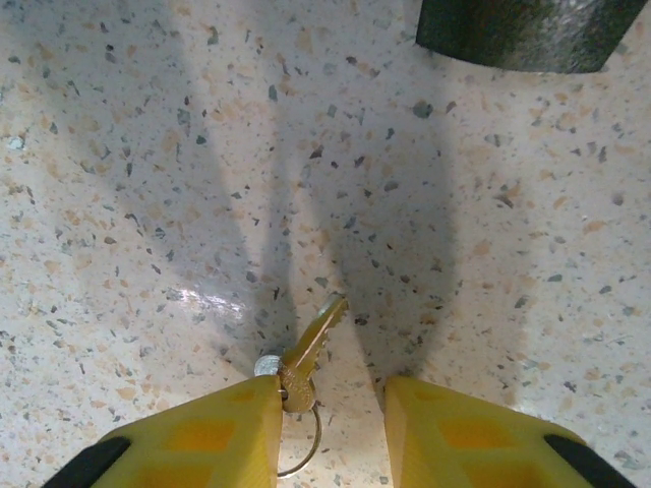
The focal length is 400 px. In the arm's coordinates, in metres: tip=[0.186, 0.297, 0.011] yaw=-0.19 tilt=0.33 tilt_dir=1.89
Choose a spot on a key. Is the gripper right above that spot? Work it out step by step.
Key: pixel (313, 337)
Where the gripper would land: (334, 391)
Error right in the image: about -0.004 m
Error up in the image: about 0.015 m
Image right, in the arm's axes = (cos(yaw), sin(yaw)) = (cos(-0.19), sin(-0.19)) = (0.982, -0.189)
Image up, in the arm's axes = (-sin(yaw), cos(yaw)) = (0.189, 0.982)
Move = error right * image right + error up * image up = -0.004 * (0.982, -0.189) + 0.015 * (0.189, 0.982) = (-0.001, 0.015) m
Target = tip + move = (0.186, 0.297) + (-0.001, 0.015) = (0.185, 0.312) m
Distance to move = sqrt((-0.001)^2 + 0.015^2) = 0.015 m
Lined up (within 0.02 m)? 0.015 < 0.02, so yes
